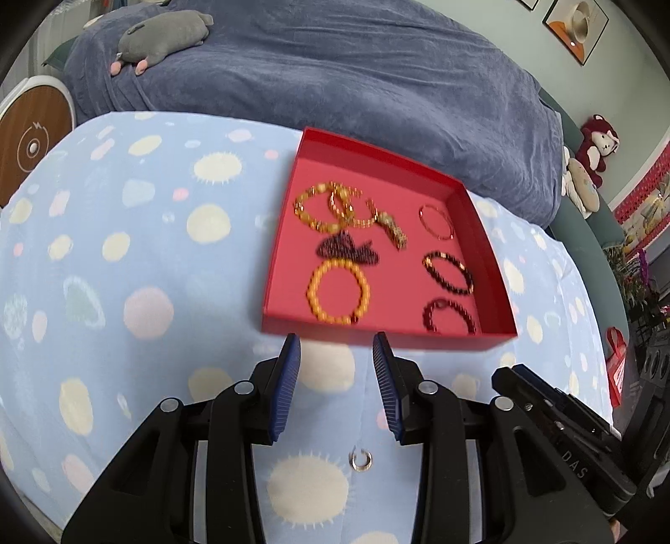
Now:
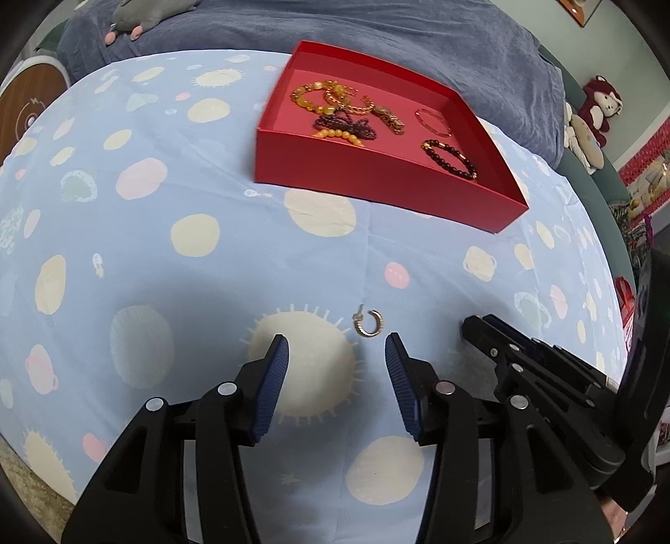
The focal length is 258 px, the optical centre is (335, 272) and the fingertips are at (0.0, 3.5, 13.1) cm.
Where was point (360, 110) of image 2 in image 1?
[364, 223]
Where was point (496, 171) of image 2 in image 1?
[491, 288]
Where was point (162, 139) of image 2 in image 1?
[161, 263]
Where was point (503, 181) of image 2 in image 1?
[497, 301]
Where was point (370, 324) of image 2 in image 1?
[362, 460]
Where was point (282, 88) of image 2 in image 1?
[283, 200]
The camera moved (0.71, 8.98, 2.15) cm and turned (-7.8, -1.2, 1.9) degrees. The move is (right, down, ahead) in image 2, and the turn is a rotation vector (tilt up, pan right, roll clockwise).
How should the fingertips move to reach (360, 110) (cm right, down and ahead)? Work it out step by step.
Match in image 1: (364, 223)
Lens distortion: too large to triangulate
Depth by eye ≈ 24.7 cm
Right of the camera ≈ 2.8 cm
Down from the camera ≈ -18.1 cm
Offset = (right, down, depth) − fingertips = (2.8, -18.1, 24.7) − (0.0, 3.5, 13.1) = (2.8, -21.6, 11.6) cm
Between the fingers? no
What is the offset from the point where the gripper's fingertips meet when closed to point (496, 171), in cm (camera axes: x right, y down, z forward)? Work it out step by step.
Match in image 1: (491, 288)
Lens distortion: too large to triangulate
Depth by eye ≈ 22.9 cm
Right of the camera ≈ 17.7 cm
Down from the camera ≈ -11.1 cm
Offset = (right, down, depth) − fingertips = (17.7, -11.1, 22.9) − (0.0, 3.5, 13.1) = (17.7, -14.6, 9.8) cm
Between the fingers? no
